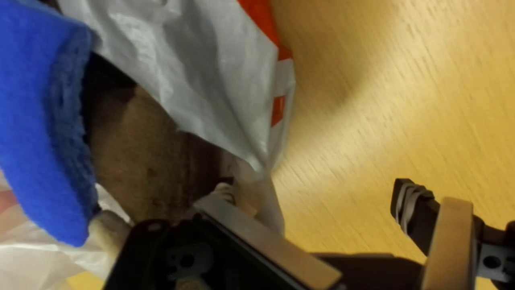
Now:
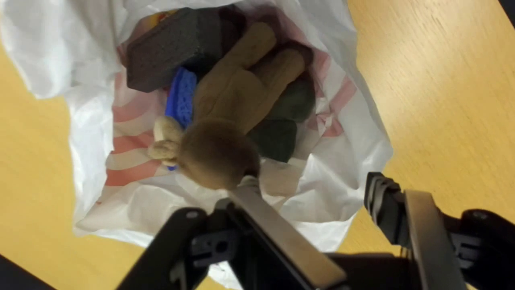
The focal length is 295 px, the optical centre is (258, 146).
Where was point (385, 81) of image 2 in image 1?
[408, 163]
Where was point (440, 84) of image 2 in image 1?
[487, 175]
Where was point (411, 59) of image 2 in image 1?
[451, 137]
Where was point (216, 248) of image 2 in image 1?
on the gripper
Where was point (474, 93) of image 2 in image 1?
out of view
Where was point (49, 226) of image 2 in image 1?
out of view
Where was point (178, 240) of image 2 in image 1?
on the gripper
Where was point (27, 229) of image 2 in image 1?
out of view
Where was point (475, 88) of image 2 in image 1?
out of view
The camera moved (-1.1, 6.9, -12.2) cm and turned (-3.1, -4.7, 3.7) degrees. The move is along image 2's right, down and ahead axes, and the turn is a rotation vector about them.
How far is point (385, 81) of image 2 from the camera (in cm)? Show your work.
In image 1: (408, 163)
Lens distortion: small
Without the rotation = (408, 163) rotated by (3.1, 4.7, -3.7) degrees = (440, 136)
Shift in x = 440 - 385 = 55 px
Pixels from centre = 440 - 258 = 182 px
Depth = (focal length * move right - pixels from centre * move ahead) / shift = (295 * (-1.1) - 182 * (-12.2)) / 55 = (-324.5 - (-2220.4)) / 55 = 1895.9 / 55 = 34.5 cm
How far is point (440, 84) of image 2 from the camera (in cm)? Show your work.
In image 1: (487, 175)
Lens distortion: small
Without the rotation = (487, 175) rotated by (3.1, 4.7, -3.7) degrees = (529, 144)
Shift in x = 529 - 440 = 89 px
Pixels from centre = 529 - 258 = 271 px
Depth = (focal length * move right - pixels from centre * move ahead) / shift = (295 * (-1.1) - 271 * (-12.2)) / 89 = (-324.5 - (-3306.2)) / 89 = 2981.7 / 89 = 33.5 cm
